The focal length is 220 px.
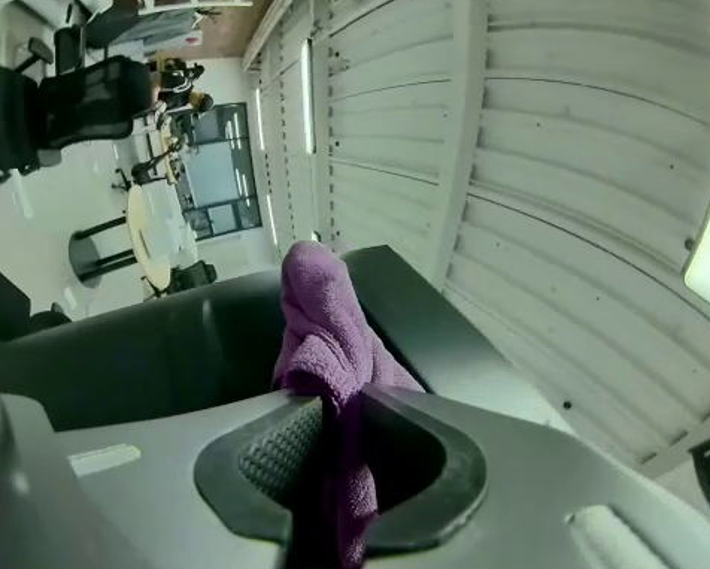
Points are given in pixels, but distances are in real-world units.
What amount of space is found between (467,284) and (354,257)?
1.582m

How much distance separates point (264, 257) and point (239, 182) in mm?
1850

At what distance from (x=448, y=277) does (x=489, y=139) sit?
40.64 inches

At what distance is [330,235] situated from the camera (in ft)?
10.657

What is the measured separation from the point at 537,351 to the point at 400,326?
5.346 ft

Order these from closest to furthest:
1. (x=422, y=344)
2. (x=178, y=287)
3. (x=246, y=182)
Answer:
1. (x=422, y=344)
2. (x=178, y=287)
3. (x=246, y=182)

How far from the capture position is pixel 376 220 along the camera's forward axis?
2278 millimetres

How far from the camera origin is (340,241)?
3090 millimetres

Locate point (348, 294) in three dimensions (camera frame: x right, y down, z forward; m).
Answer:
(-0.004, 0.006, 0.128)

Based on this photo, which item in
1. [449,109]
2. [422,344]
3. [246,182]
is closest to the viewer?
[422,344]

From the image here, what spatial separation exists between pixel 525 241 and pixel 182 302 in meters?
1.524

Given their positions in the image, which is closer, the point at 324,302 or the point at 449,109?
the point at 324,302

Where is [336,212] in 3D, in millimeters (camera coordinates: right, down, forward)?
(-250, -968, 2947)

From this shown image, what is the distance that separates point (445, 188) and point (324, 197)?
198.1 cm

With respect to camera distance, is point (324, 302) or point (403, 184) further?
point (403, 184)

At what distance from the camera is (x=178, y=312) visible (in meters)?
0.148

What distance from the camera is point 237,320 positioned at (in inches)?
6.18

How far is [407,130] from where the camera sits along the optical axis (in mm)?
1535

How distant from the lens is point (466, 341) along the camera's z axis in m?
0.205

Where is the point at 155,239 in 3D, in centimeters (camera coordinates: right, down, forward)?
(-172.5, -36.2, 153.7)

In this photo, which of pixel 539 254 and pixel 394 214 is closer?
pixel 539 254

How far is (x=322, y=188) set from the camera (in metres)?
2.803

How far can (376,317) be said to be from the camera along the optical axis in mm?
189
